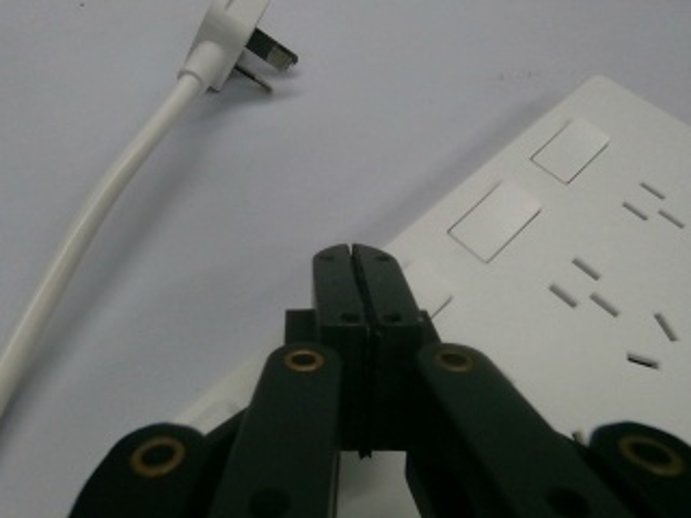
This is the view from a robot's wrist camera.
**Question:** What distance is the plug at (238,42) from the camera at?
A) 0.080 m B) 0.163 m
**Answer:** B) 0.163 m

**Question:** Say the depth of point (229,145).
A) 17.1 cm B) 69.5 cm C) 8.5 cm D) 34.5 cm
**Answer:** A) 17.1 cm

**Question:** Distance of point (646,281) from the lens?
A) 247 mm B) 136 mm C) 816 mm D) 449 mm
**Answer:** B) 136 mm

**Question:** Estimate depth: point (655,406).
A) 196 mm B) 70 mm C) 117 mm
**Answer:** C) 117 mm

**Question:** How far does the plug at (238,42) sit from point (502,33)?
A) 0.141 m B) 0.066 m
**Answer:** A) 0.141 m

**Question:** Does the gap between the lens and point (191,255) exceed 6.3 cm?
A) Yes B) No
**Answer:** A) Yes

